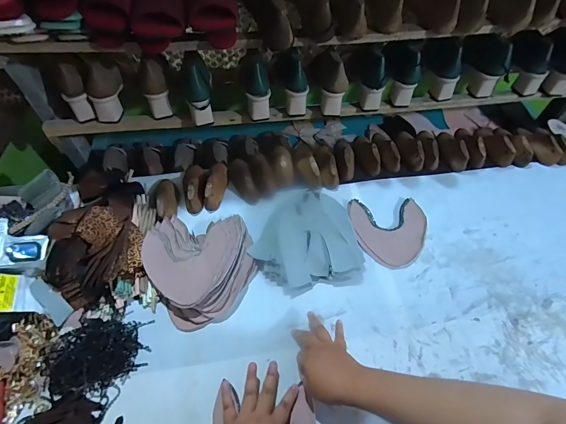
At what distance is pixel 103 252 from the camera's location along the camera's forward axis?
0.635 meters

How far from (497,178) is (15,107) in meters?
1.335

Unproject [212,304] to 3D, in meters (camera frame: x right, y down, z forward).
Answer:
(-0.132, 0.173, 0.624)

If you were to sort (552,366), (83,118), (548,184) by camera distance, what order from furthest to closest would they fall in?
(548,184)
(83,118)
(552,366)

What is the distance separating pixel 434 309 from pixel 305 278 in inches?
10.24

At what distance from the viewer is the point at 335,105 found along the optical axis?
0.793 metres

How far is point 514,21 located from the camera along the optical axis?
679 millimetres

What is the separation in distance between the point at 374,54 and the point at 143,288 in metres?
0.717

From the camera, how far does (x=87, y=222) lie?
66.4 cm

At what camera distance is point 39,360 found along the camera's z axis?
569 millimetres

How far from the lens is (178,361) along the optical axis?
600mm

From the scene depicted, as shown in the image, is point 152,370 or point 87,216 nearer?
point 152,370

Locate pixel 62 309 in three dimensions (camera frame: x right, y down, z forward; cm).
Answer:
(-40.9, 18.0, 61.7)

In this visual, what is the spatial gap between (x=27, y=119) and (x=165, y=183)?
0.559 metres

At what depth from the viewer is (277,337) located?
61.9cm

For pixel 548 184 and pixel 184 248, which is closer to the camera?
pixel 184 248

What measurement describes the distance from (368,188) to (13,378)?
78.7cm

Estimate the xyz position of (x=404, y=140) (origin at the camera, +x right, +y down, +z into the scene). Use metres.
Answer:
(0.324, -0.192, 0.887)

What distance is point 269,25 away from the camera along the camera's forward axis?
24.10 inches

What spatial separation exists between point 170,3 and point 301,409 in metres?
0.738

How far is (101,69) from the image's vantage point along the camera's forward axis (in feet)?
2.324

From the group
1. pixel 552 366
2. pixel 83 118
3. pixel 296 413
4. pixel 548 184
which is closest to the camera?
pixel 296 413

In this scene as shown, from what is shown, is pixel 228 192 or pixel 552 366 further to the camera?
pixel 228 192
